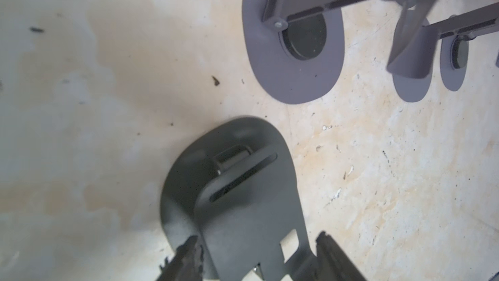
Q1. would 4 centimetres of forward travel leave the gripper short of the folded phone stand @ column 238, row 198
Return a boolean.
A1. False

